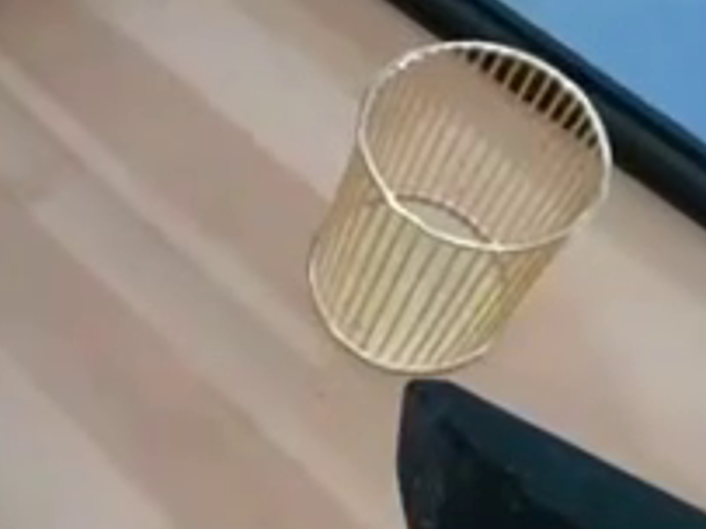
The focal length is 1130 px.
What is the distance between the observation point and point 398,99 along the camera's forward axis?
0.412 m

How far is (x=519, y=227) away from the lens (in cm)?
43.5

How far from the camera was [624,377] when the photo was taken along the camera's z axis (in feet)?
1.538

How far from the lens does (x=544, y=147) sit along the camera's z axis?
0.421 m

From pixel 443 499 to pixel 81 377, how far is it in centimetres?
34.1

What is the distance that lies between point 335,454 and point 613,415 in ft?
0.351

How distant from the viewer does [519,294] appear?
0.410 m

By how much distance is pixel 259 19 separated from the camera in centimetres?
52.0

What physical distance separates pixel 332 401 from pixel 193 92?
152mm

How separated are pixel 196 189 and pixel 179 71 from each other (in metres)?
0.061

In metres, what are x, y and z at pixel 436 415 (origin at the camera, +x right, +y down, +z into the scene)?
(0.007, 0.013, 0.104)

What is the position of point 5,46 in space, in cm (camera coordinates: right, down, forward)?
(-15.5, -9.8, 48.9)

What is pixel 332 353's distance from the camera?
45.0 cm

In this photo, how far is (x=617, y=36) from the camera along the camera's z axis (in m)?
1.714

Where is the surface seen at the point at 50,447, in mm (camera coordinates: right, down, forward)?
(-112, 68, 410)

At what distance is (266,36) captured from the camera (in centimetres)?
51.6
